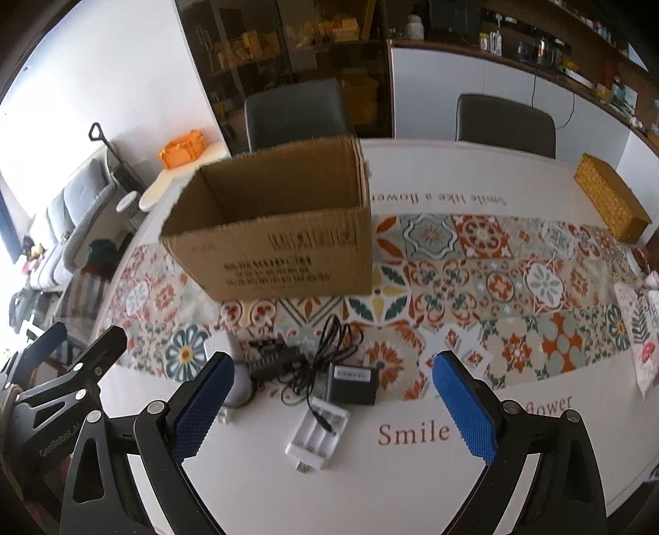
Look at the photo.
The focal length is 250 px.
### At what distance from the camera does the surface at <491, 424> appear?
0.059 meters

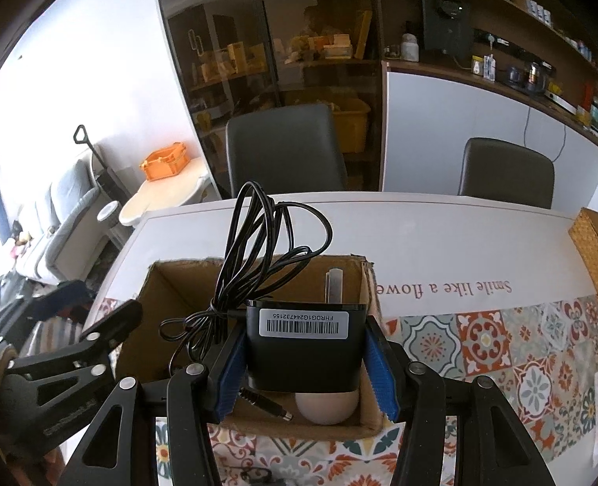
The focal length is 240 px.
### At what distance from the camera does the surface at <147, 126> appear?
1.273 meters

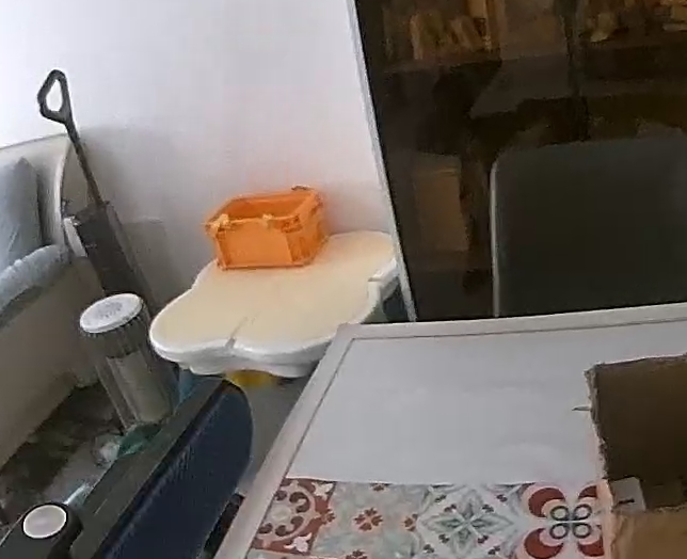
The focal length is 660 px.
### At what distance from the camera does the surface at <368, 99> appear?
1.323 meters

